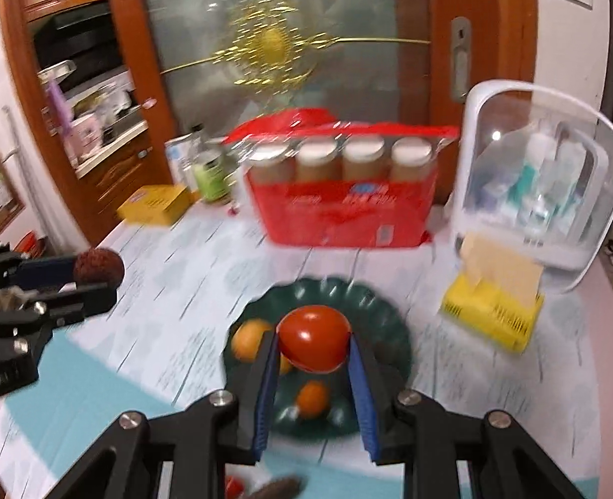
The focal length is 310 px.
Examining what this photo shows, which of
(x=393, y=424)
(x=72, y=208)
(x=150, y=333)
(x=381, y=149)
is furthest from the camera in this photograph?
(x=72, y=208)

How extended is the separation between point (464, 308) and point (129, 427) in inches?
15.02

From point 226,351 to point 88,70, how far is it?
208.2 cm

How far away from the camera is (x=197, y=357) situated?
1.302 feet

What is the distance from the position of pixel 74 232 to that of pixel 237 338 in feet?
4.810

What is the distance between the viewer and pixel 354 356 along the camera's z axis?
0.339 ft

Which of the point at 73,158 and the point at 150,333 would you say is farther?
the point at 73,158

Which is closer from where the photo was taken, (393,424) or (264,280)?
(393,424)

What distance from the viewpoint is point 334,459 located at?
277 millimetres

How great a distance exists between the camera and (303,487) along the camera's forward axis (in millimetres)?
256

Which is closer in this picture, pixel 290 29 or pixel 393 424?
pixel 393 424

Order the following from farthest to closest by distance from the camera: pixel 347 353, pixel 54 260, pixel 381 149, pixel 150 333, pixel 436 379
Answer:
pixel 150 333 > pixel 381 149 > pixel 436 379 > pixel 54 260 > pixel 347 353

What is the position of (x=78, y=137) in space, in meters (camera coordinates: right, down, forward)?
(-1.129, -0.561, 1.118)

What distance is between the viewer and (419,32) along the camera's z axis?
405mm

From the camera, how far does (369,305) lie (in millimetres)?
407

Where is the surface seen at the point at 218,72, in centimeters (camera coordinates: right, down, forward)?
(-19.6, -39.1, 57.3)

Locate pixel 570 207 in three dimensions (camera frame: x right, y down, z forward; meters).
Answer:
(0.374, -0.065, 0.310)

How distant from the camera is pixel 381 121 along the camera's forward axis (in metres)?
0.566

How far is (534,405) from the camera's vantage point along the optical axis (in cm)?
26.7

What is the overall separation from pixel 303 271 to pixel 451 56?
1.494 ft

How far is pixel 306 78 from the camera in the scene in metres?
0.533

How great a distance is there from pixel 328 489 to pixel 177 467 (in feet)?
0.960

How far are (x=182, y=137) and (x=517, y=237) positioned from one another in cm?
73.7
